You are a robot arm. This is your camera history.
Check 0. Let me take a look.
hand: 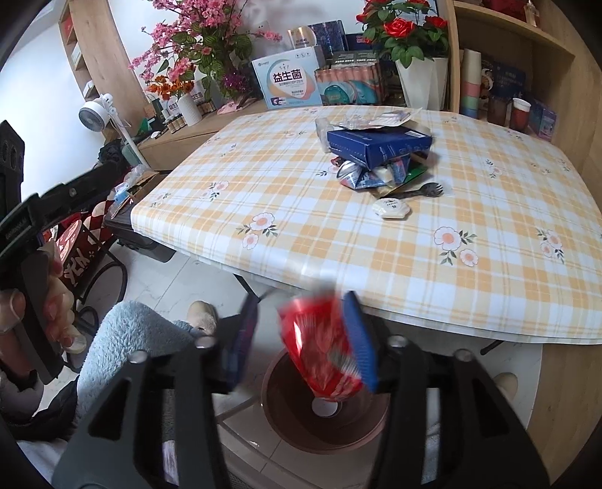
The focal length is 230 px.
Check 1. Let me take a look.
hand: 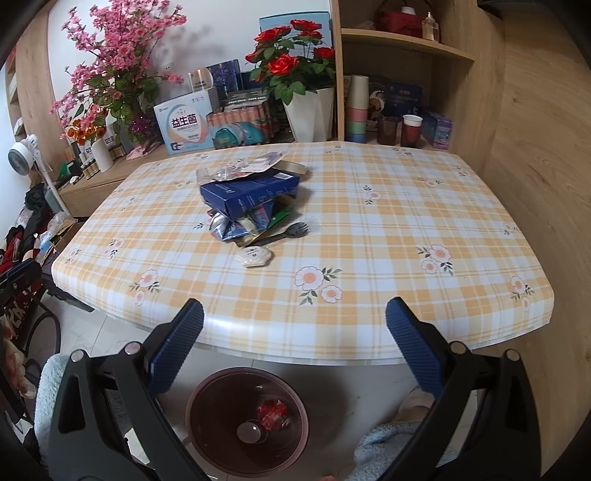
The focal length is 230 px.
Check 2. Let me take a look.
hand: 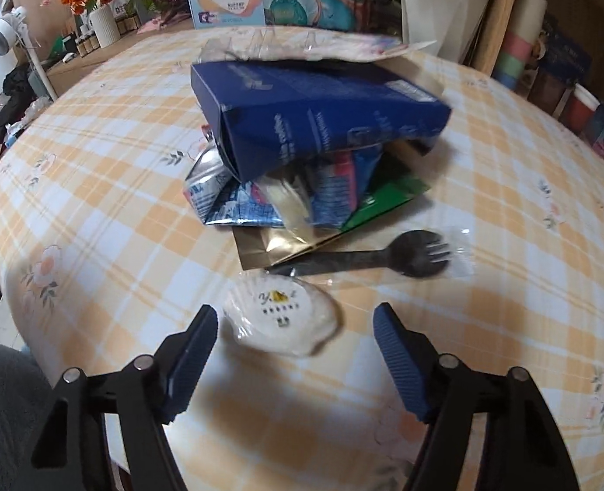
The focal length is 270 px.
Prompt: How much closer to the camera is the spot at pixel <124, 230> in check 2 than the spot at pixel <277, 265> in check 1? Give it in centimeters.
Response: 17.0

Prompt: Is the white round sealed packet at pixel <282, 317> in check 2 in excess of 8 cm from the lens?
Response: Yes

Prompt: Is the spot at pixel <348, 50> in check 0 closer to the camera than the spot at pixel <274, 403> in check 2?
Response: No

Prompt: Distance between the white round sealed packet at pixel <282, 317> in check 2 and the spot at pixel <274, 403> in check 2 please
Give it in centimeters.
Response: 4.3

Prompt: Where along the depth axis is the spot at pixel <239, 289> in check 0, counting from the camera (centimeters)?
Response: 88.5

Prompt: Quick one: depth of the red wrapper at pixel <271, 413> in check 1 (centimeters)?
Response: 51.0

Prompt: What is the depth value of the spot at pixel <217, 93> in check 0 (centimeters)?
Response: 109.2

